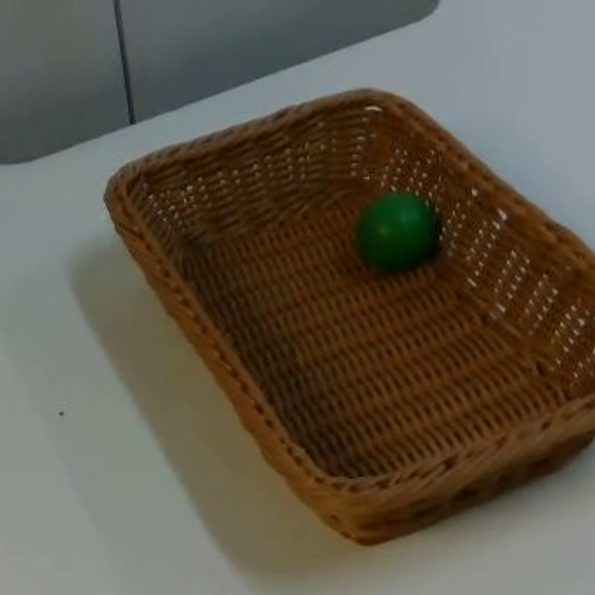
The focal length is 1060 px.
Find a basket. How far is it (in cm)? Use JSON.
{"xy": [406, 398], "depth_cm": 56.0}
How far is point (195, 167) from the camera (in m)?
0.636
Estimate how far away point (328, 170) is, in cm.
66.3
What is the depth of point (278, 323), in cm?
61.0
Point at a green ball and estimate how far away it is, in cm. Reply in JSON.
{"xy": [394, 235], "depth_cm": 60.3}
